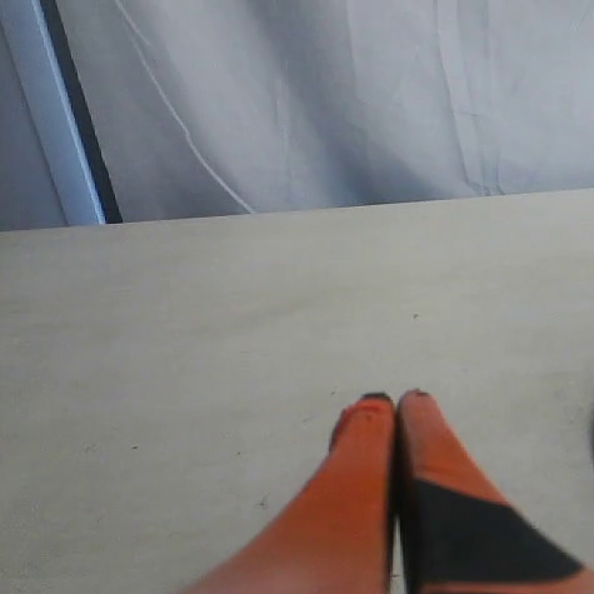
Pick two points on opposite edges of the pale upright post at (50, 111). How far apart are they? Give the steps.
Actual size ≈ 4.1 cm
Endpoints: (32, 117), (70, 105)
Size in pixels = √((70 - 32)² + (117 - 105)²) = 40 px
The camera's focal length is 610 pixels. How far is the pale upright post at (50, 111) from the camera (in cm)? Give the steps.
Distance = focal length × actual size / size in pixels = 610 × 4.1 / 40 = 62.5 cm
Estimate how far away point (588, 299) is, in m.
0.50
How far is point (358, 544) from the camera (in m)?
0.07
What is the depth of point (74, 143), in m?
0.65
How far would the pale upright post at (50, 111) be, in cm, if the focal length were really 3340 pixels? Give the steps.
Distance = focal length × actual size / size in pixels = 3340 × 4.1 / 40 = 342.3 cm
